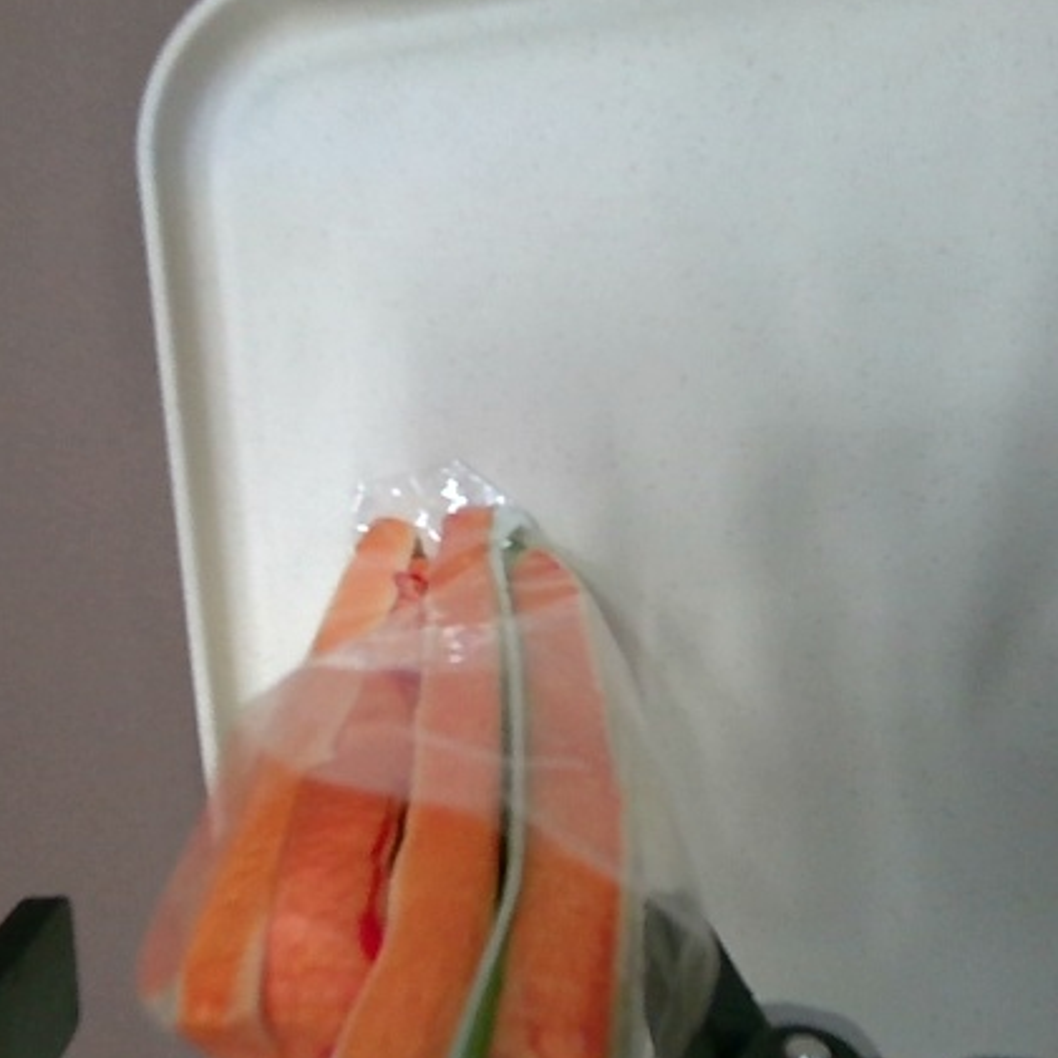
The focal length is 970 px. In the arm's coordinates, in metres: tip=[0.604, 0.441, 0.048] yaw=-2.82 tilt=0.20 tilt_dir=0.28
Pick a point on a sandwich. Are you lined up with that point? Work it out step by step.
Sandwich: at (414, 895)
Where the gripper would land: (368, 904)
Offset right in the image: about 0.015 m
Offset up in the image: about 0.018 m
Image right, in the arm's axes = (cos(yaw), sin(yaw)) = (cos(-2.82), sin(-2.82)) = (-0.949, -0.316)
Image up, in the arm's axes = (-sin(yaw), cos(yaw)) = (0.316, -0.949)
Move = offset right * image right + offset up * image up = 0.015 * (-0.949, -0.316) + 0.018 * (0.316, -0.949) = (-0.009, -0.022) m
New position = tip + move = (0.604, 0.441) + (-0.009, -0.022) = (0.595, 0.419) m
Distance to move = sqrt((-0.009)^2 + (-0.022)^2) = 0.024 m
Lined up (within 0.02 m)? 0.024 >= 0.02, so no
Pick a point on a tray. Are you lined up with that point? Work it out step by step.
Tray: at (819, 366)
Where the gripper would land: (368, 904)
Offset right in the image: about 0.075 m
Offset up in the image: about 0.086 m
Image right, in the arm's axes = (cos(yaw), sin(yaw)) = (cos(-2.82), sin(-2.82)) = (-0.949, -0.316)
Image up, in the arm's axes = (-sin(yaw), cos(yaw)) = (0.316, -0.949)
Move = offset right * image right + offset up * image up = 0.075 * (-0.949, -0.316) + 0.086 * (0.316, -0.949) = (-0.044, -0.105) m
New position = tip + move = (0.604, 0.441) + (-0.044, -0.105) = (0.560, 0.336) m
Distance to move = sqrt((-0.044)^2 + (-0.105)^2) = 0.114 m
Lined up (within 0.02 m)? 0.114 >= 0.02, so no
